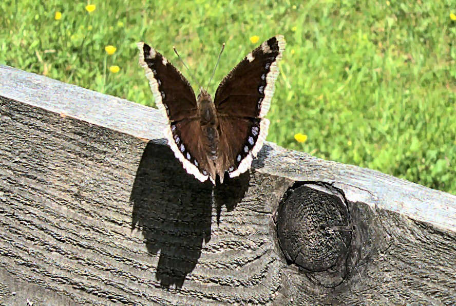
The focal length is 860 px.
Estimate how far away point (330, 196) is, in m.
0.270
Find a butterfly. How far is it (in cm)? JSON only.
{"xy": [219, 117], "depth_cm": 31.1}
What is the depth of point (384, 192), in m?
0.270
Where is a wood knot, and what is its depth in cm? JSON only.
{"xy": [316, 231], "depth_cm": 27.2}
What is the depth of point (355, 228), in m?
0.267
